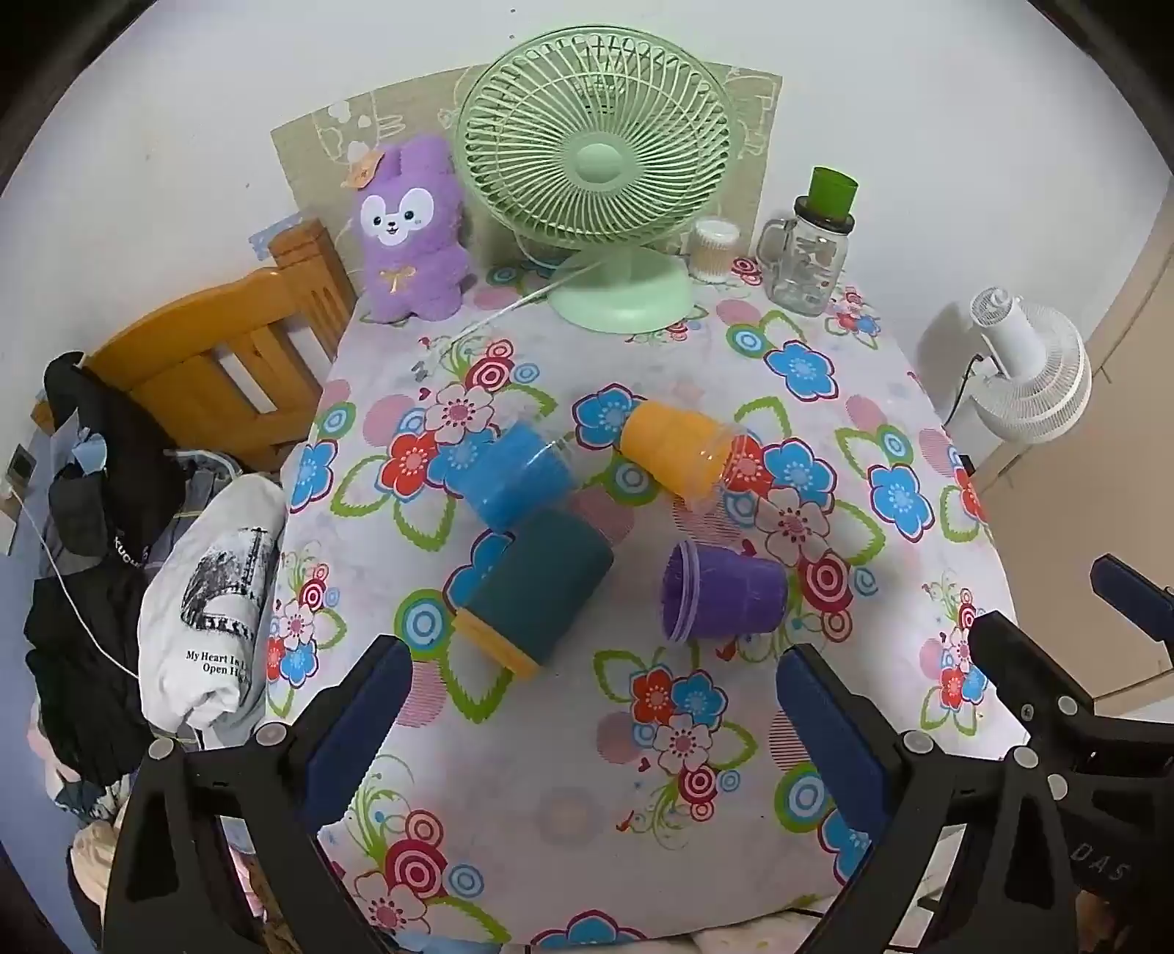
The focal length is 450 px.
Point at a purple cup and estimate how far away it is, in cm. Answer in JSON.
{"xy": [723, 595], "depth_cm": 26.5}
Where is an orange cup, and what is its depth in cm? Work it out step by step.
Pixel: (676, 448)
Endpoints: (626, 422), (723, 473)
Span in the image = √((723 - 626)² + (473 - 422)²) = 110 px
Physical span ≈ 8.6 cm
Distance = focal length · physical span / span in the image = 450 · 8.6 / 110 = 35.2 cm
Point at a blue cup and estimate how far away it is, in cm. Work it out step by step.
Pixel: (511, 474)
Endpoints: (472, 508), (558, 446)
Span in the image = √((558 - 472)² + (508 - 446)²) = 106 px
Physical span ≈ 7.6 cm
Distance = focal length · physical span / span in the image = 450 · 7.6 / 106 = 32.3 cm
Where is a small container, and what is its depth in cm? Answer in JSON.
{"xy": [716, 250], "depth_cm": 46.7}
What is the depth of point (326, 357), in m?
0.61
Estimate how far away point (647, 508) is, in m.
0.36
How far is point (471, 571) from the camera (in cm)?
34.4
